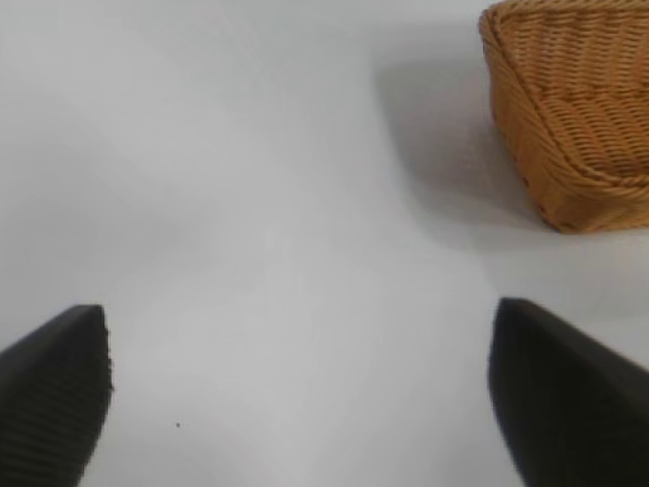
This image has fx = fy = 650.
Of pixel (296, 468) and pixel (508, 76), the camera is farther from pixel (508, 76).
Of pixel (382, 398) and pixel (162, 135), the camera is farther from pixel (162, 135).
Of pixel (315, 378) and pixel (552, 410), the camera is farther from pixel (315, 378).
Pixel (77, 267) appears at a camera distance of 0.42 m.
